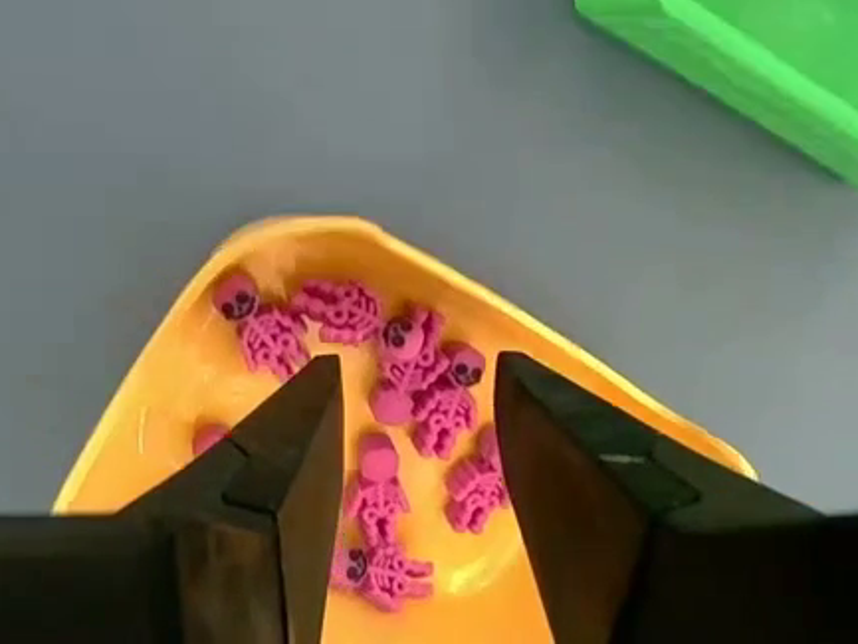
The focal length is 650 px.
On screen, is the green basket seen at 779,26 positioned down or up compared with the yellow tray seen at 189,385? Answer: Up.
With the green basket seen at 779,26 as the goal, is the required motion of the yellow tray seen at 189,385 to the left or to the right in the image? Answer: Right.
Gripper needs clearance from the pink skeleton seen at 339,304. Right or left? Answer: Right.
